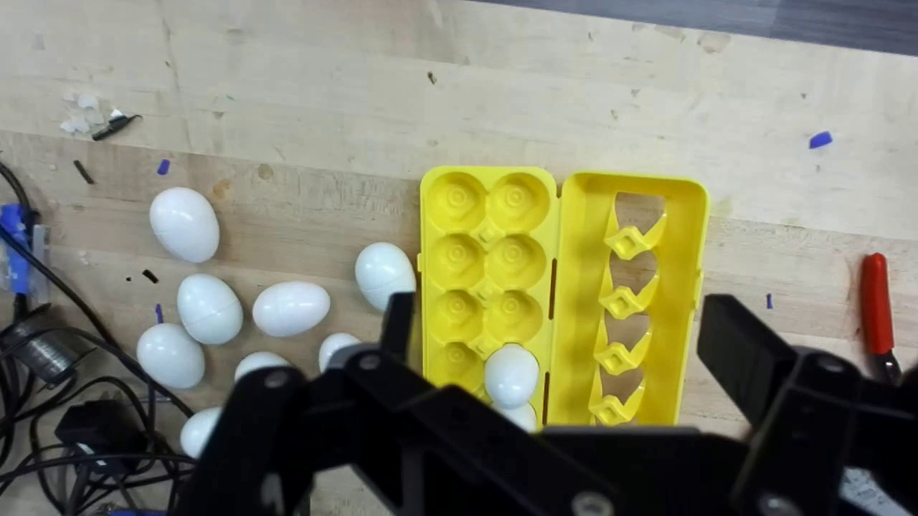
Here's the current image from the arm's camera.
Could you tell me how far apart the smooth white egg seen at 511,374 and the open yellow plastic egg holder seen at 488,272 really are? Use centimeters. 8.3 centimeters.
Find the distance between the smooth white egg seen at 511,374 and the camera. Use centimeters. 41.5 centimeters.
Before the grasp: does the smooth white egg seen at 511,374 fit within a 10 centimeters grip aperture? Yes.
